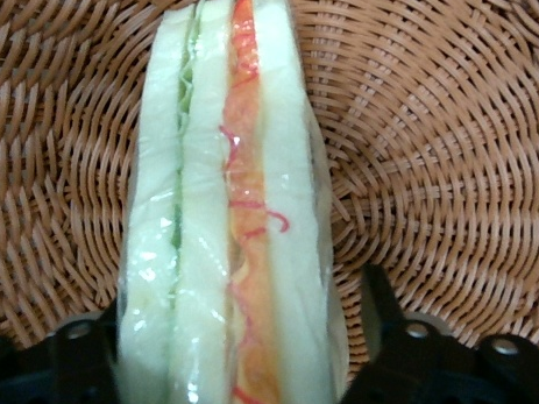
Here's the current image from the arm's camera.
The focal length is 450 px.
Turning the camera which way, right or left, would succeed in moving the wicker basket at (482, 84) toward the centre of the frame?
right
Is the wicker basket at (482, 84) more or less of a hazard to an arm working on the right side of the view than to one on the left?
more
